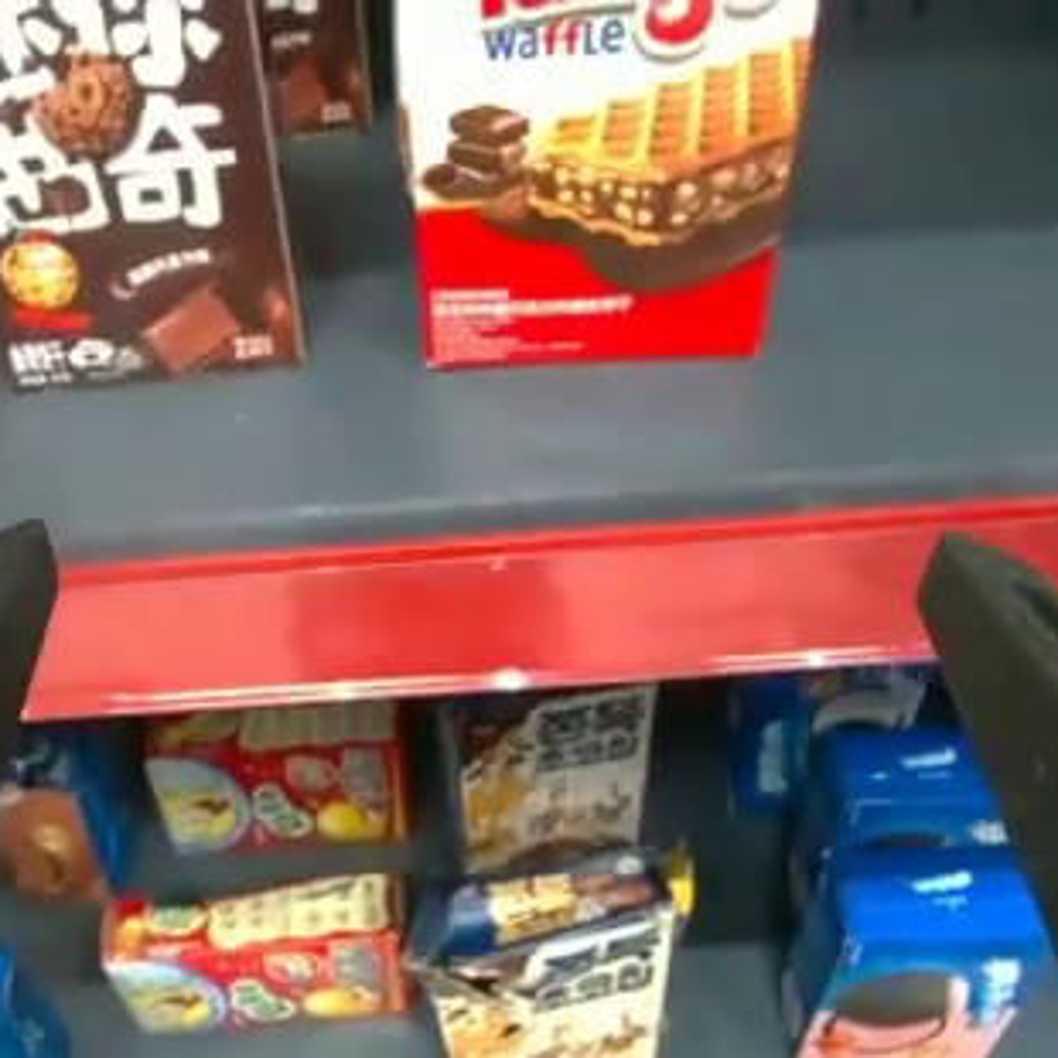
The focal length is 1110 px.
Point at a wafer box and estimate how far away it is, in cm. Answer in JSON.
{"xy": [598, 117], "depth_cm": 26.8}
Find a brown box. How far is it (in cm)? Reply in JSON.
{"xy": [93, 107], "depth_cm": 26.9}
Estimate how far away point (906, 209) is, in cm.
36.2
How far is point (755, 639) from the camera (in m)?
0.270
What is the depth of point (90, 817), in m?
0.612
